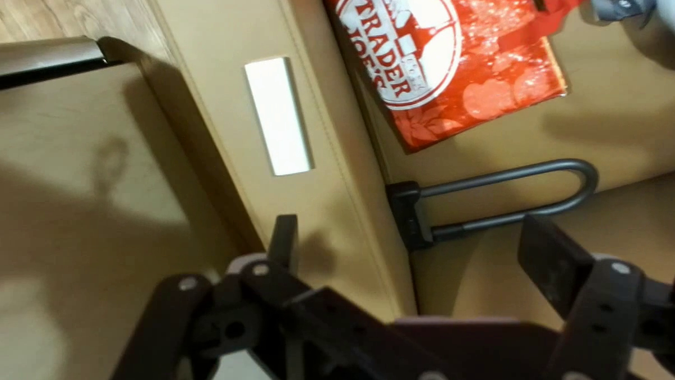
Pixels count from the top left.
camera to the spot at column 182, row 106 distance pls
In cm, please. Just the number. 104.1
I need to know: is the spot at column 593, row 237 nearer the camera than the spot at column 92, row 45 is? Yes
Distance of the spot at column 1, row 17 from the lens? In cm, please. Just the number. 97.8
How far is the spot at column 531, row 197 from where the picture was taken? In cm, please. Just the number. 61.7
Is distance camera to the spot at column 228, row 265 smaller than 50 cm? No
Can you measure the spot at column 182, row 106 to the spot at column 92, row 45? In cm, please. Just the number. 22.9
How much distance separates the camera from the spot at column 561, row 203? In cm, please. Just the number. 61.9
